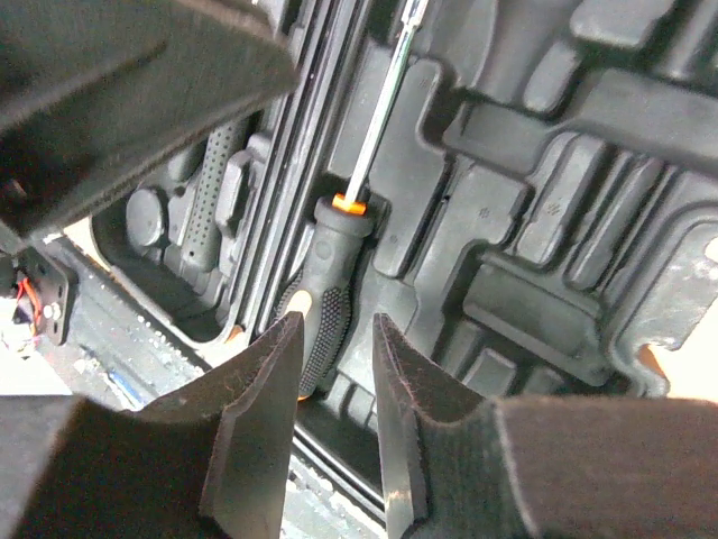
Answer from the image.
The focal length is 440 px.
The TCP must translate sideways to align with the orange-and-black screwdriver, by 0.9 cm left.
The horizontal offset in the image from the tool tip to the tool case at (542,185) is 6.7 cm right.
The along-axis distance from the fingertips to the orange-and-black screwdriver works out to 2.8 cm.
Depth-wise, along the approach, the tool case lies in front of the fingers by 2.9 cm.
